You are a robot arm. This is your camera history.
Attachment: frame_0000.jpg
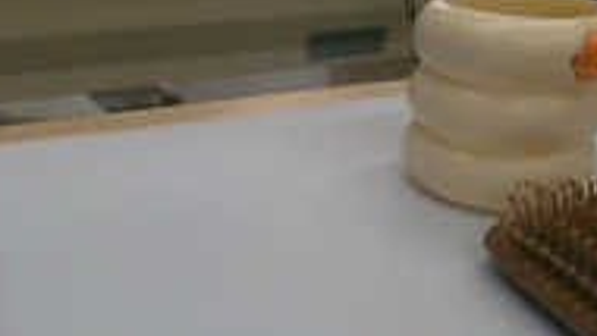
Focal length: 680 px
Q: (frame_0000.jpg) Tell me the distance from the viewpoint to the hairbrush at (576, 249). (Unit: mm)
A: ~281 mm
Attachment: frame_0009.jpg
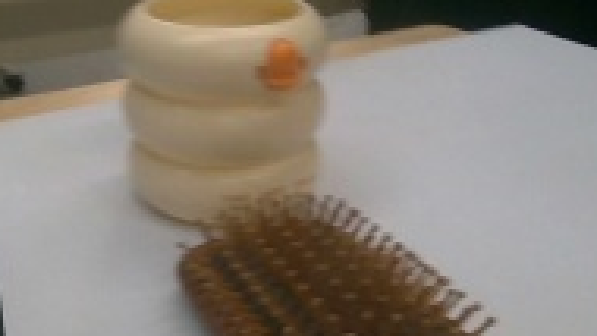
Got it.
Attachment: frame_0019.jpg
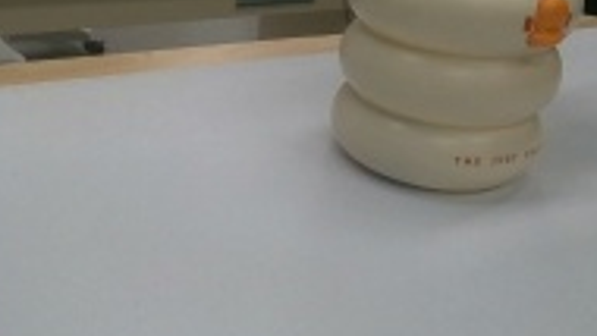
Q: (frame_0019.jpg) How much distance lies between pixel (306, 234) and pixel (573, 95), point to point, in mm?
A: ~260 mm
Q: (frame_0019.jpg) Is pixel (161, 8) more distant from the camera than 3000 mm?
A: No
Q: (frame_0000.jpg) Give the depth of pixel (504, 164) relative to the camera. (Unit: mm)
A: ~346 mm
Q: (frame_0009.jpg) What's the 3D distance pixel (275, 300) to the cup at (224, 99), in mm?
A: ~99 mm
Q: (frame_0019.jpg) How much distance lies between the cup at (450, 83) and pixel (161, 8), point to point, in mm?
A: ~1307 mm
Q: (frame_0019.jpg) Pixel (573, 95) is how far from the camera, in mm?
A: ~462 mm
